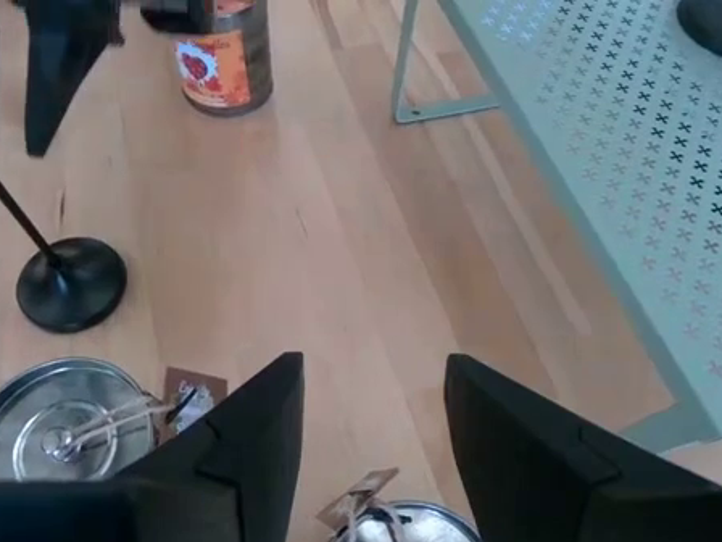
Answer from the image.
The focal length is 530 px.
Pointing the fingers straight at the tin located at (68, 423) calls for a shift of one hundred twenty-two millimetres to the left and seventy-six millimetres down.
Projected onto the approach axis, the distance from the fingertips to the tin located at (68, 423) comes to ninety-two millimetres.
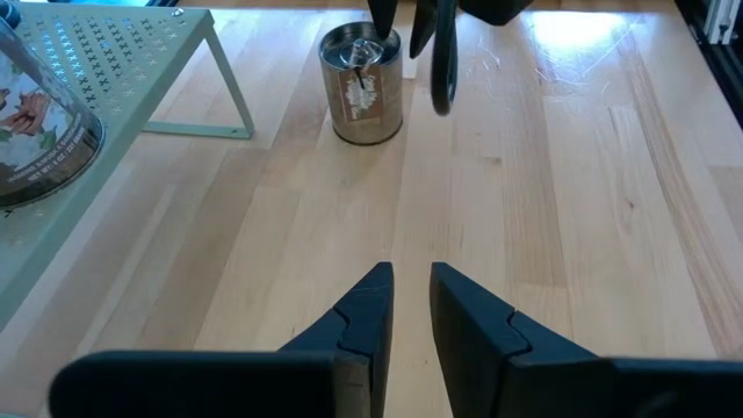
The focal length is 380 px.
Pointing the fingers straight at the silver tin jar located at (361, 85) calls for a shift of twenty-two millimetres to the left and forty-eight millimetres up.
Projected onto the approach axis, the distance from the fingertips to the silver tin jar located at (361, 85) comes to two hundred forty-one millimetres.
